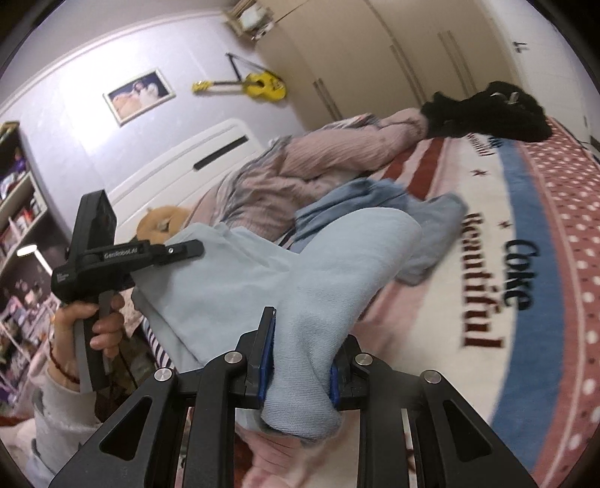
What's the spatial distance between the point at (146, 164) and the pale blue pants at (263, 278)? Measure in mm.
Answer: Roughly 1559 mm.
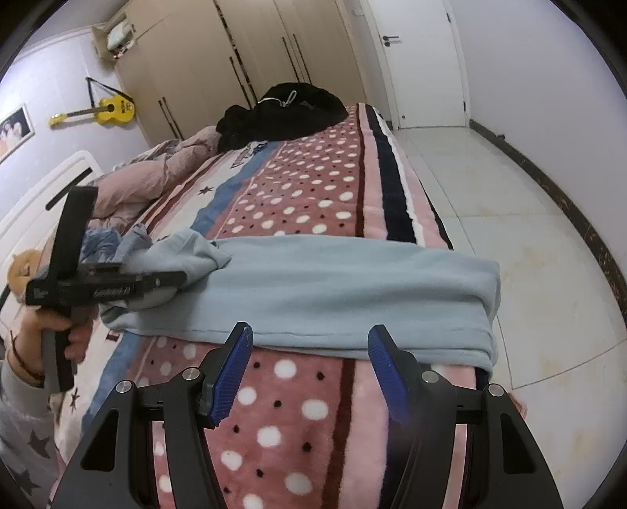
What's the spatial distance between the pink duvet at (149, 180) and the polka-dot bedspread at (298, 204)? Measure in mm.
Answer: Roughly 800 mm.
